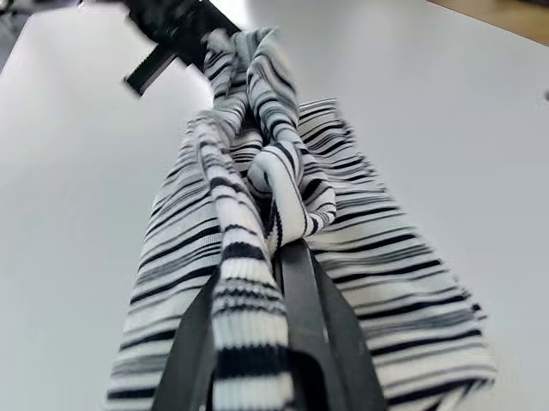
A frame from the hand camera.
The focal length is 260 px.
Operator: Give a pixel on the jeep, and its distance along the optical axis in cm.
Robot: The camera can't see the jeep from here.
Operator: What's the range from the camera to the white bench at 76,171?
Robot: Close to 24 cm.
